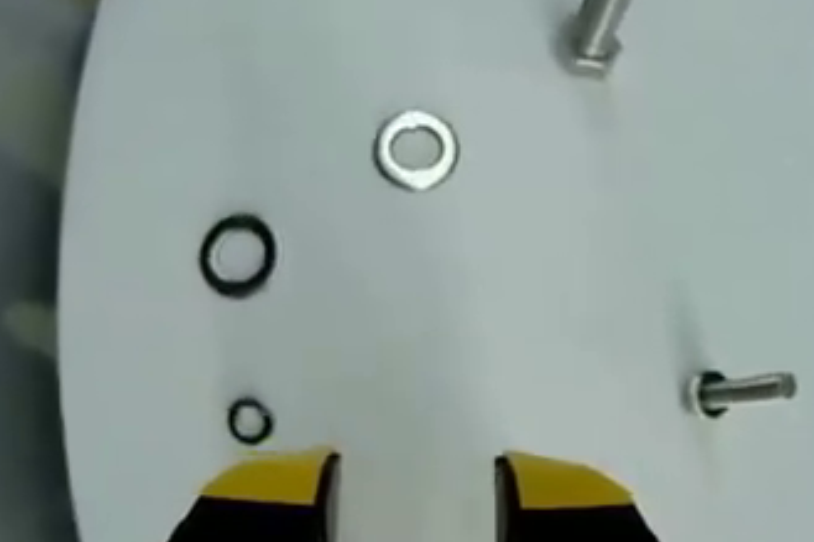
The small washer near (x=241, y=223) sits 21.0 centimetres from the camera.
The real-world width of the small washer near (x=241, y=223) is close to 3.3 centimetres.
